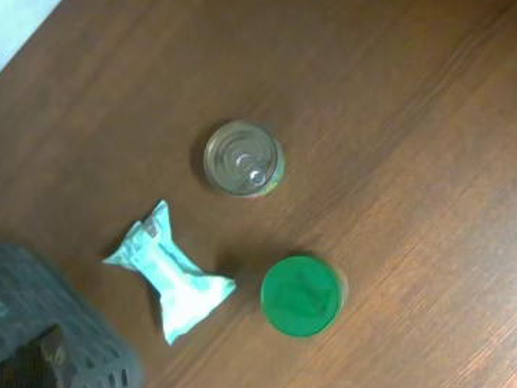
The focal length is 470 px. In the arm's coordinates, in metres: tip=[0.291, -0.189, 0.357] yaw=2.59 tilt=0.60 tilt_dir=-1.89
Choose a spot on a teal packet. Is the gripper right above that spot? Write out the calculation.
Teal packet: at (192, 289)
Going straight down, the gripper lands at: (367, 272)
Gap right in the picture ≈ -0.164 m
Gap up in the picture ≈ -0.016 m
Picture right, in the arm's axes = (cos(yaw), sin(yaw)) = (cos(2.59), sin(2.59)) = (-0.852, 0.524)
Picture up, in the arm's axes = (-sin(yaw), cos(yaw)) = (-0.524, -0.852)
Move = gap right * picture right + gap up * picture up = -0.164 * (-0.852, 0.524) + (-0.016) * (-0.524, -0.852) = (0.148, -0.072) m
Goal = tip + move = (0.291, -0.189) + (0.148, -0.072) = (0.439, -0.261) m
Distance to move = sqrt(0.148^2 + (-0.072)^2) = 0.165 m
Lined up (within 0.02 m)? 0.165 >= 0.02, so no
